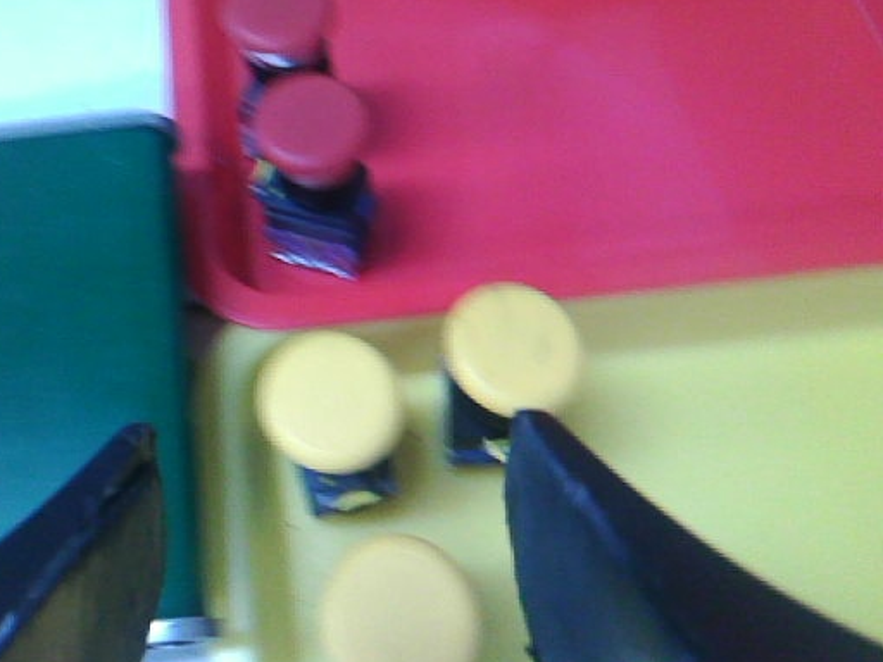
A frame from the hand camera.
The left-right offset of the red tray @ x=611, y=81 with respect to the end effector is 0.118 m to the right.
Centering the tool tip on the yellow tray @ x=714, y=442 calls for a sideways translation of 0.131 m to the right.
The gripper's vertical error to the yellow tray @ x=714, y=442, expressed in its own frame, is 0.097 m down.
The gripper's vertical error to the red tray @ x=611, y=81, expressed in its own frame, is 0.010 m up.
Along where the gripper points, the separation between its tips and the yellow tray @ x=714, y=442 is 0.160 m.
